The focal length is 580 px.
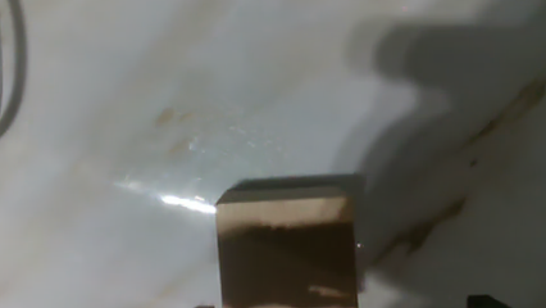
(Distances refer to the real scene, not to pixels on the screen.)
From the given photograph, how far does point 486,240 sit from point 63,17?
0.25 m

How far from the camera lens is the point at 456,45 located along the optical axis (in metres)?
0.30

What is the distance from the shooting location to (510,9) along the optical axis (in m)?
0.30

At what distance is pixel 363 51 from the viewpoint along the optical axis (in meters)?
0.30

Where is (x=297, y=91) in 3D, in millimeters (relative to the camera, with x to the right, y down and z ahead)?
(13, -32, 303)

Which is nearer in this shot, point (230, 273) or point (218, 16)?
point (230, 273)

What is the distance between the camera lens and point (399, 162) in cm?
30.3

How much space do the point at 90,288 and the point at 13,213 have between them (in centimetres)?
5.8

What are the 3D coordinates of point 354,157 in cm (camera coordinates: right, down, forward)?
(4.2, 0.2, 30.3)

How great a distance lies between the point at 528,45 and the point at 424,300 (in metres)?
0.14

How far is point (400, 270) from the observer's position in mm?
303

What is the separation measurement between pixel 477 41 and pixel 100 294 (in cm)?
23.5

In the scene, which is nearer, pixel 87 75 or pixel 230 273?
pixel 230 273

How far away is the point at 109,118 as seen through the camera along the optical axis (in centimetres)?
30.3

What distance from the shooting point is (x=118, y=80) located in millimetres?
303

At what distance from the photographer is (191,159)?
0.995 ft

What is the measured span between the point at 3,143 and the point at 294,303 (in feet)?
0.58

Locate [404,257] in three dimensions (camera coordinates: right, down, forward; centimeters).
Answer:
(6.8, 5.3, 30.3)

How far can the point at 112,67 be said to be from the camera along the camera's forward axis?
303 mm

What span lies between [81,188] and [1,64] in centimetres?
7.3
